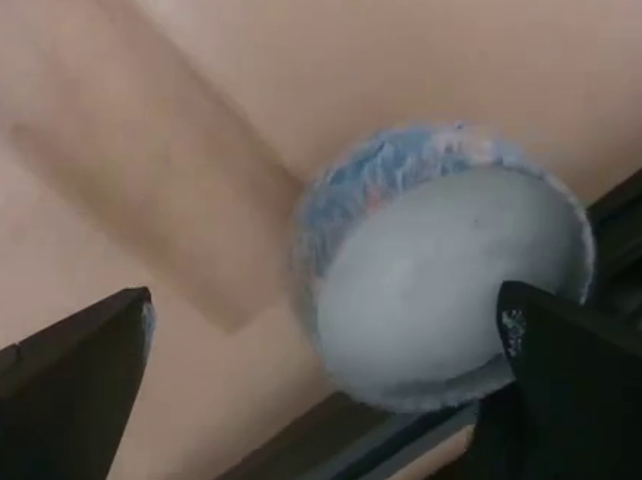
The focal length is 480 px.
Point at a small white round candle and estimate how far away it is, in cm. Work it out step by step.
Location: (445, 270)
Endpoints: (330, 372), (524, 159)
Size in pixels = √((524 - 330)² + (372 - 159)²) = 288 px
Actual size ≈ 5.8 cm
Depth = focal length × actual size / size in pixels = 480 × 5.8 / 288 = 9.7 cm
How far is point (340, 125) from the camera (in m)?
0.114
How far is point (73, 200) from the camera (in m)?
0.116
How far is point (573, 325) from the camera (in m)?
0.083
